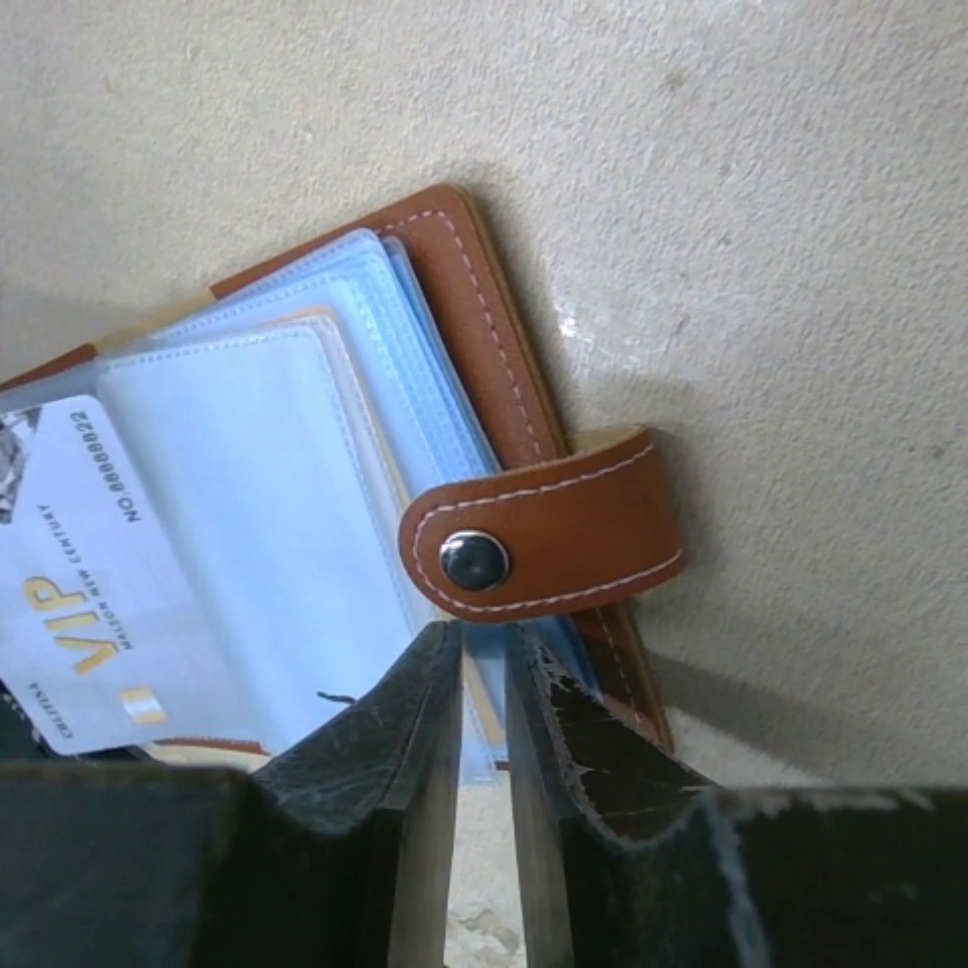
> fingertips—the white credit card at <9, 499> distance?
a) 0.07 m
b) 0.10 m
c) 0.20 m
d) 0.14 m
b)
